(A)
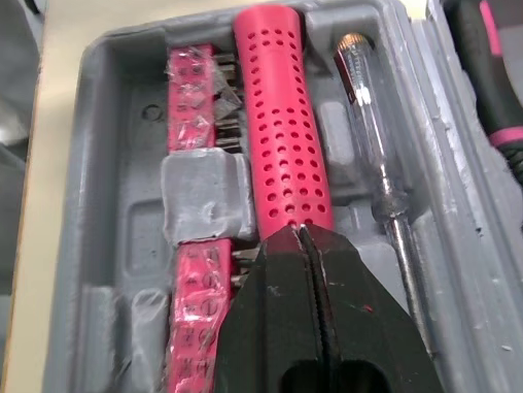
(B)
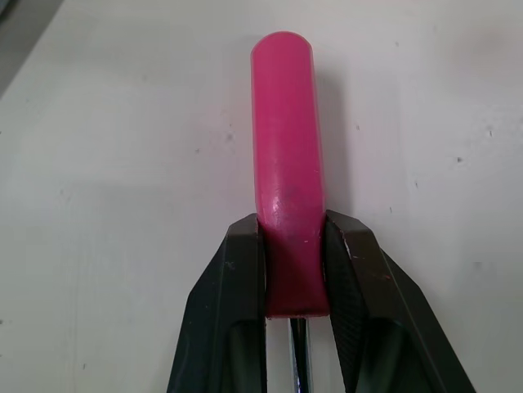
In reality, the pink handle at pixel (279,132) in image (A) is 22 millimeters wide.
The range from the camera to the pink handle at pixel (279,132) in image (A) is 125 millimeters.
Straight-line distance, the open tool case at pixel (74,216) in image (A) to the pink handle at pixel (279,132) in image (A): 71 millimeters.
